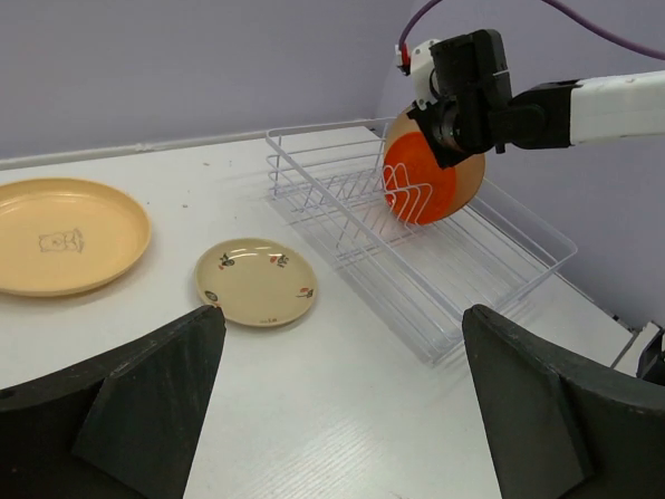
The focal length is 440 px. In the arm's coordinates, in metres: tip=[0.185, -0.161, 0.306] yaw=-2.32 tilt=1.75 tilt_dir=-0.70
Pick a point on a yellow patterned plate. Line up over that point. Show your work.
Yellow patterned plate: at (261, 284)
Going straight down, the gripper lands: below the image
Gap right in the image ≈ -0.036 m
Gap up in the image ≈ 0.303 m
Image right, in the arm's axes = (cos(yaw), sin(yaw)) = (cos(-2.32), sin(-2.32)) = (-0.681, -0.732)
Image up, in the arm's axes = (-sin(yaw), cos(yaw)) = (0.732, -0.681)
Move = gap right × image right + gap up × image up = -0.036 × (-0.681, -0.732) + 0.303 × (0.732, -0.681) = (0.246, -0.180) m
Goal = tip + move = (0.185, -0.161) + (0.246, -0.180) = (0.431, -0.341) m
Length of the move = √(0.246² + (-0.180)²) = 0.305 m
Lined up before moving (within 0.02 m)? 0.305 ≥ 0.02, so no
